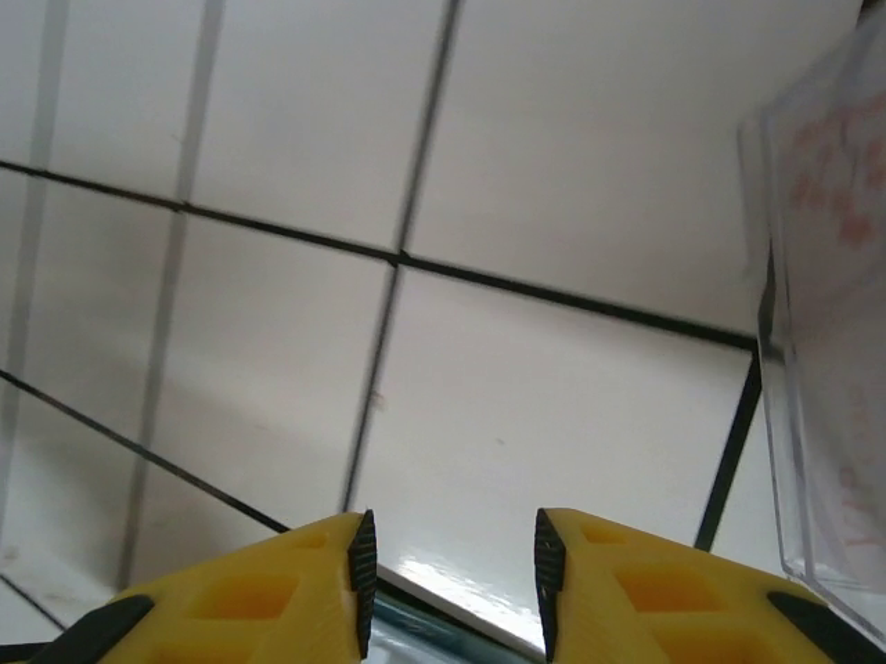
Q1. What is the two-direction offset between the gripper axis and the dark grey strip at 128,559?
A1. 13.5 cm left / 11.3 cm down

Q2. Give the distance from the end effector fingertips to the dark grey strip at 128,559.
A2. 20.0 cm

